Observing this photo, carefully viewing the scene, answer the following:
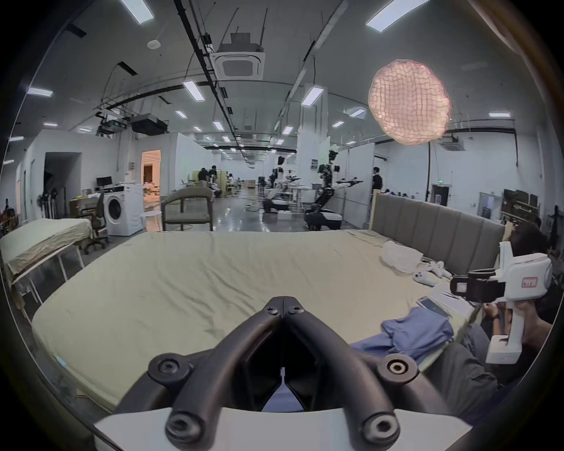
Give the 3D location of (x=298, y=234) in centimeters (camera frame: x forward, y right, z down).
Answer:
(121.1, 11.6, 6.5)

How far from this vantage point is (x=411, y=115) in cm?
97.3

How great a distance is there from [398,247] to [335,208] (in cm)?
356.8

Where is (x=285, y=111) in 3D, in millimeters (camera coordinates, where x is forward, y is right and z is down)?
(6315, 143, -5142)

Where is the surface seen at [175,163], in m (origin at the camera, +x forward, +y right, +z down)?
(5.681, -4.457, -2.614)

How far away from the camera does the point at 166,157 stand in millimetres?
5560

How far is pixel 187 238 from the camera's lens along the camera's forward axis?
97.0cm

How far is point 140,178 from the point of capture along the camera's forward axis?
5.369m

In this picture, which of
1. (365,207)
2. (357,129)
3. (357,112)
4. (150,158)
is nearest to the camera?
(365,207)

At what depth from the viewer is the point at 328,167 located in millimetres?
2816

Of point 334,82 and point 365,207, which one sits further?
point 334,82

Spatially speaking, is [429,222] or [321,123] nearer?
[429,222]

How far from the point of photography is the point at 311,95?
365.3 cm

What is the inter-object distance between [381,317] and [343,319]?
0.426ft

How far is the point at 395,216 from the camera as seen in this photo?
1118mm

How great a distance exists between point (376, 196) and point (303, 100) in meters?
4.383

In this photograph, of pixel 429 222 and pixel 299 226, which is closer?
pixel 429 222

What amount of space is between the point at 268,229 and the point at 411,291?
264.2 cm

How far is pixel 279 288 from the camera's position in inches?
22.54

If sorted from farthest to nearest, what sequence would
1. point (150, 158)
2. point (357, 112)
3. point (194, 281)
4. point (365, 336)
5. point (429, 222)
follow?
point (357, 112) > point (150, 158) > point (429, 222) > point (194, 281) > point (365, 336)

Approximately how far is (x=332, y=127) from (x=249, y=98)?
14.607 feet

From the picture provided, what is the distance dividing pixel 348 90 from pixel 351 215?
18.754ft

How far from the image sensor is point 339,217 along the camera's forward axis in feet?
9.886
